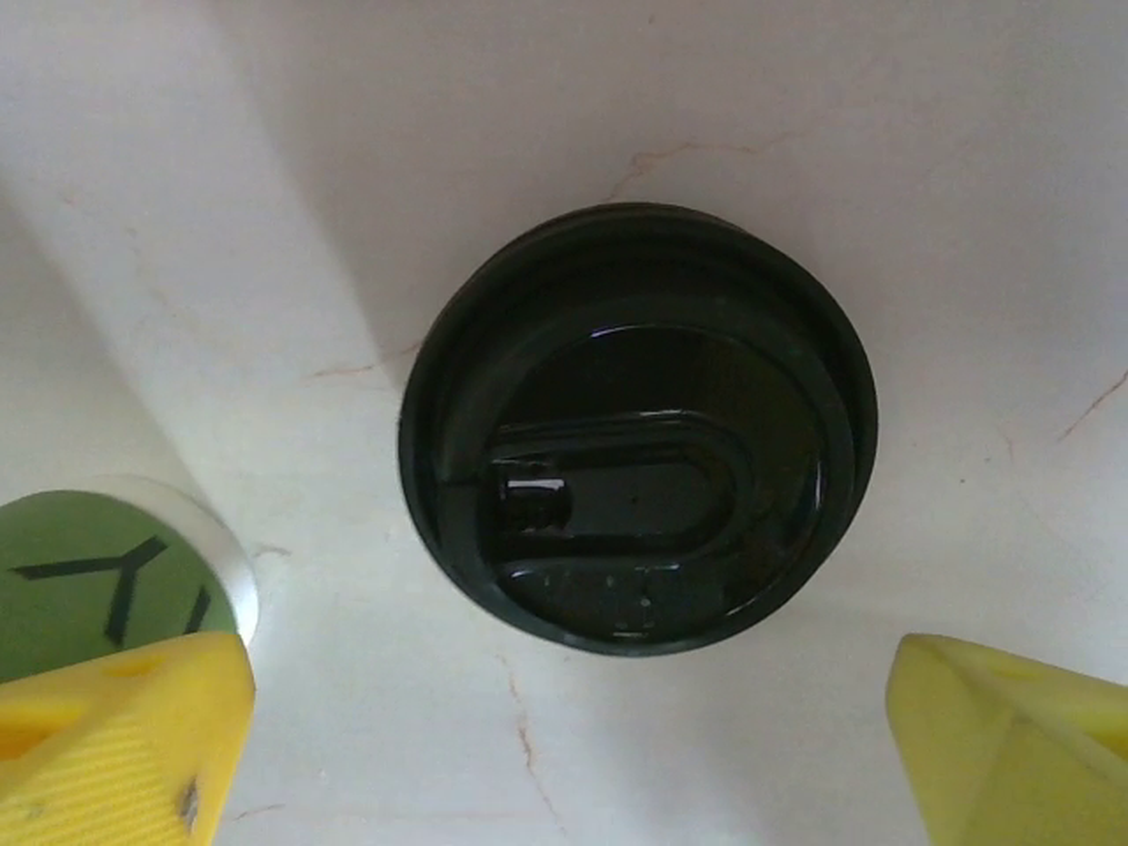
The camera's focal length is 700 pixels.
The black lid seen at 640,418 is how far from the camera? Depth: 0.113 m.
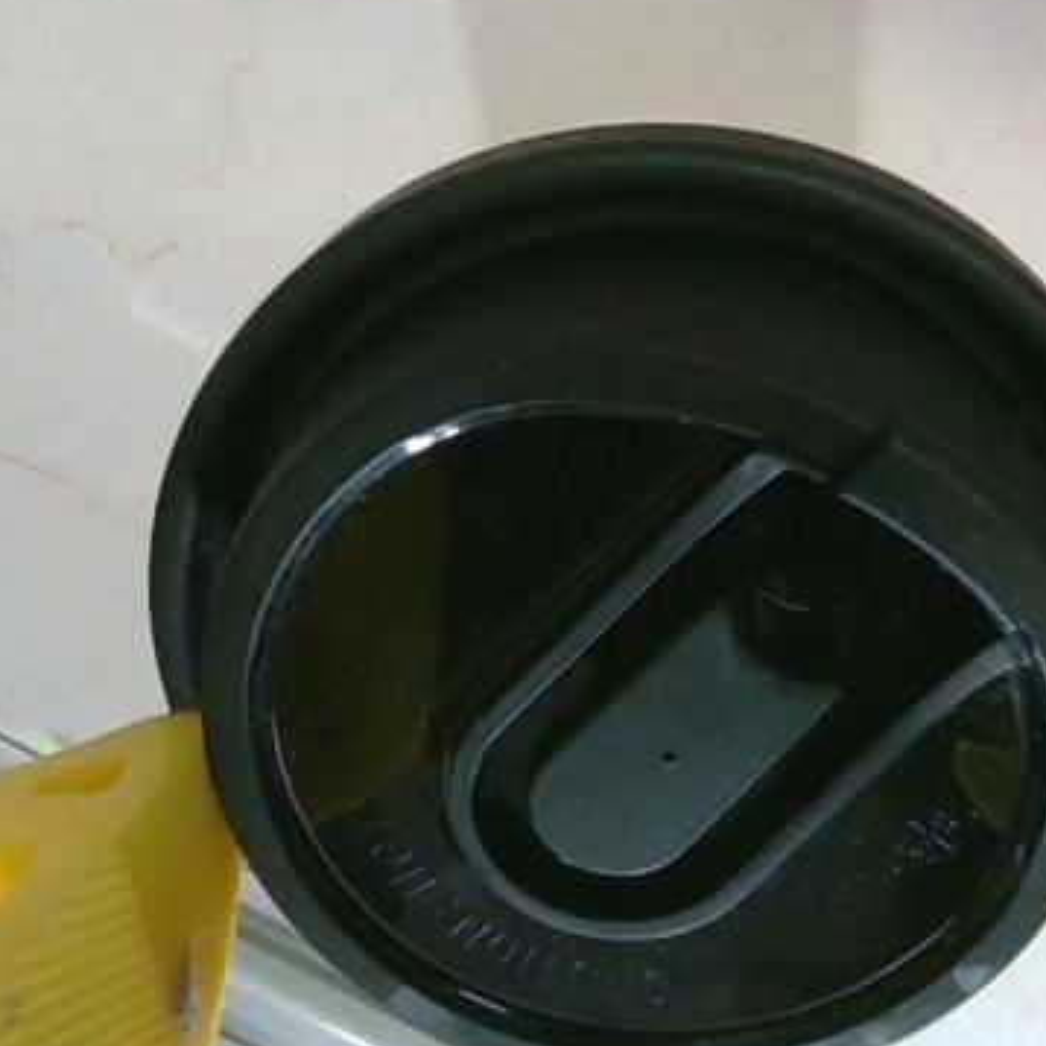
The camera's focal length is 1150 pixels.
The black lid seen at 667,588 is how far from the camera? Depth: 0.088 m.
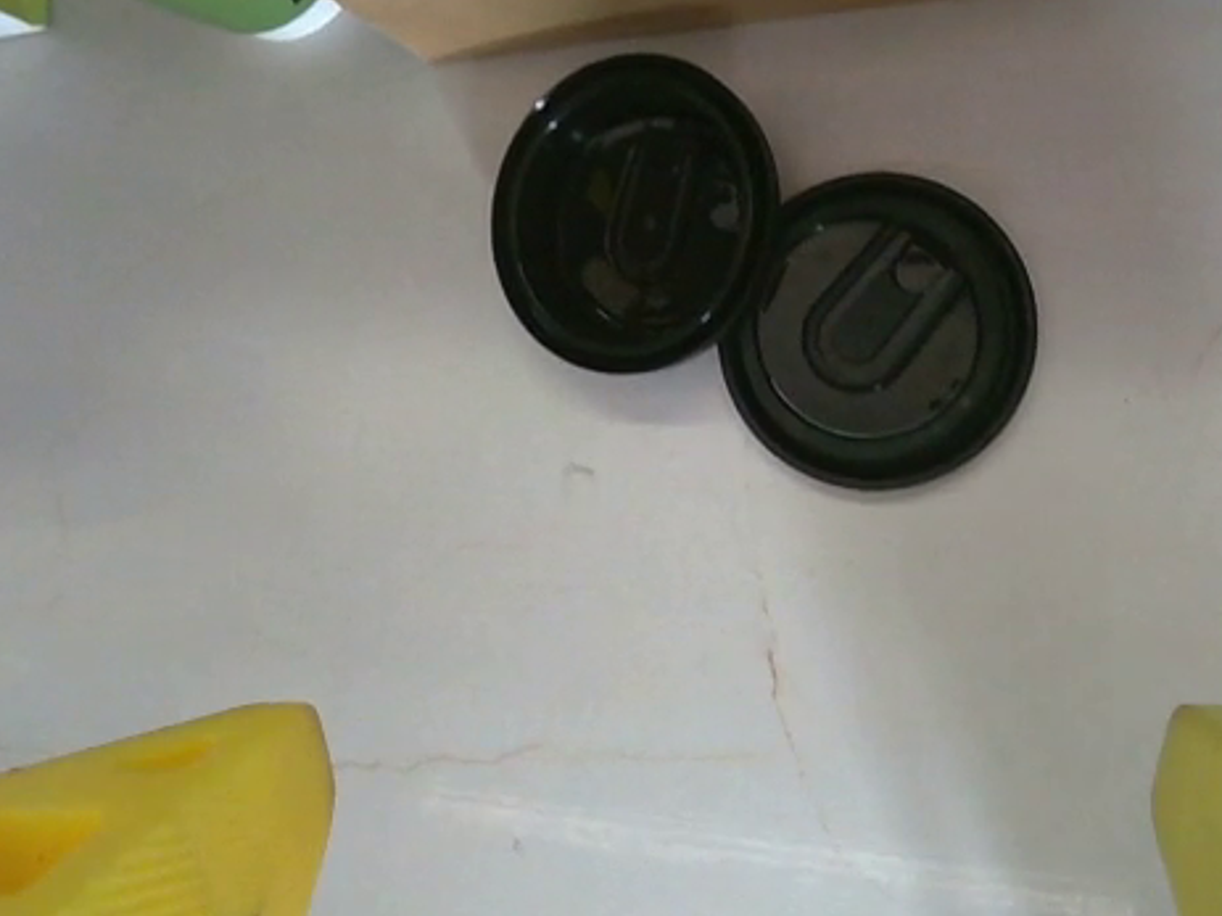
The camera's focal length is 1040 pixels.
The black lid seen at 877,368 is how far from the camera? Depth: 0.280 m.
